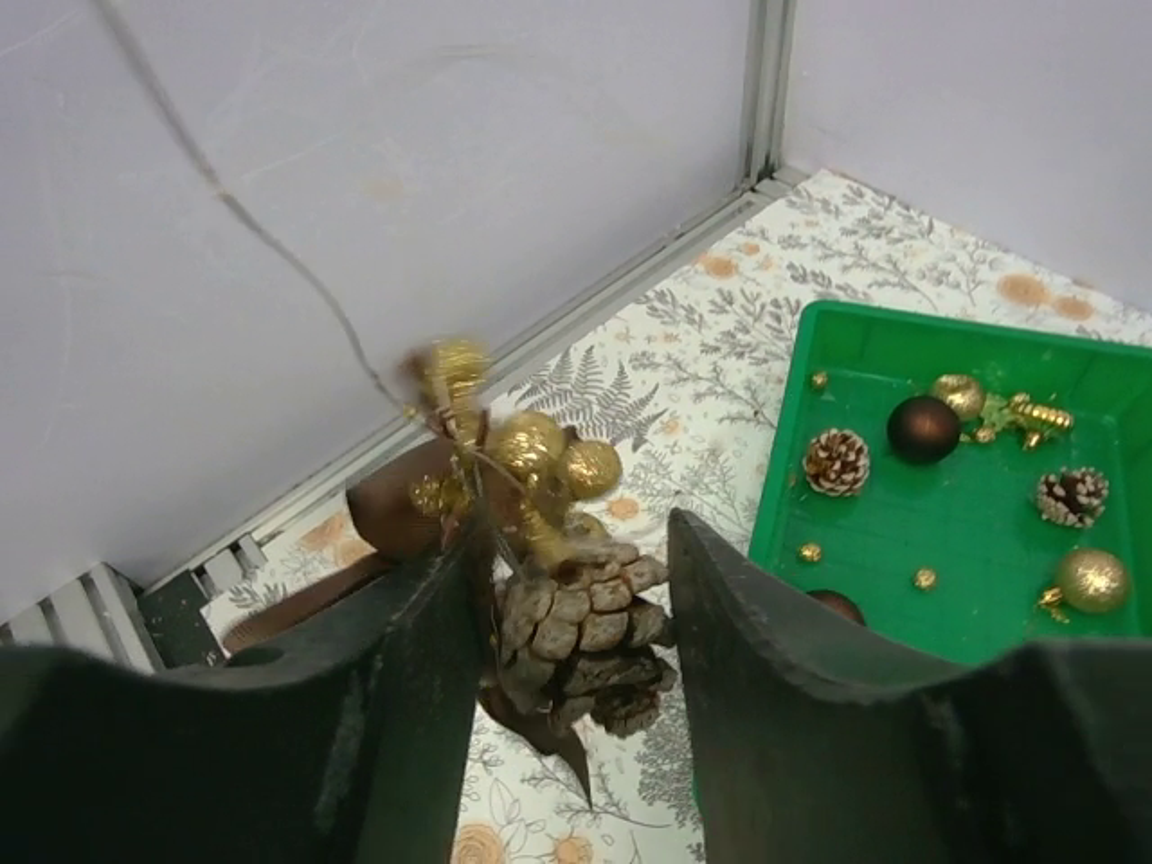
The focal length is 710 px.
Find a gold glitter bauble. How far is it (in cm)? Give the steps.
Position in the image: (1093, 580)
Edge pixels: (1093, 549), (1093, 612)
Apparent size = 612 - 549 = 63 px
Real size ~ 3.7 cm
Depth = focal length * real size / apparent size = 710 * 3.7 / 63 = 41.7 cm
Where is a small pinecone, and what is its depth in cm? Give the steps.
Position in the image: (837, 463)
Edge pixels: (836, 429), (836, 495)
Apparent size = 495 - 429 = 66 px
Real size ~ 4.5 cm
Depth = focal length * real size / apparent size = 710 * 4.5 / 66 = 48.4 cm
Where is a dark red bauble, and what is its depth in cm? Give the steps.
Position in the image: (926, 427)
Edge pixels: (898, 455), (948, 406)
Apparent size = sqrt((948 - 898)**2 + (455 - 406)**2) = 70 px
Real size ~ 4.6 cm
Depth = focal length * real size / apparent size = 710 * 4.6 / 70 = 46.7 cm
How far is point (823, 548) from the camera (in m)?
0.473
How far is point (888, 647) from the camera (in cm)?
7.7
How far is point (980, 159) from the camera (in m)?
0.602
